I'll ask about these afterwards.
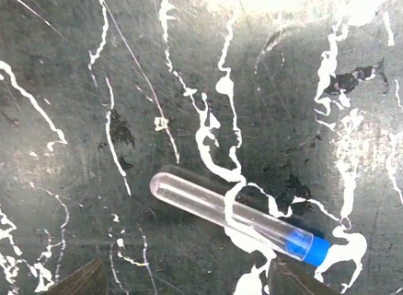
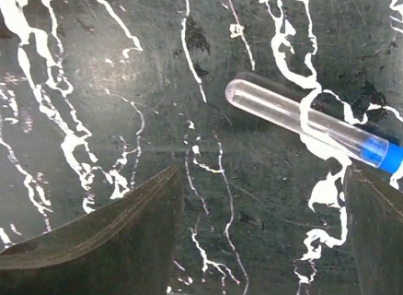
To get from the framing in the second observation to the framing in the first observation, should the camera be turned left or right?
Right
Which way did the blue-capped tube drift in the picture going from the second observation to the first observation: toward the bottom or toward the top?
Toward the bottom
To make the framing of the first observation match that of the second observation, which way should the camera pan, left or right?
Left
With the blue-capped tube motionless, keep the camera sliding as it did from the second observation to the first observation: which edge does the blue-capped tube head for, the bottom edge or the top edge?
The bottom edge
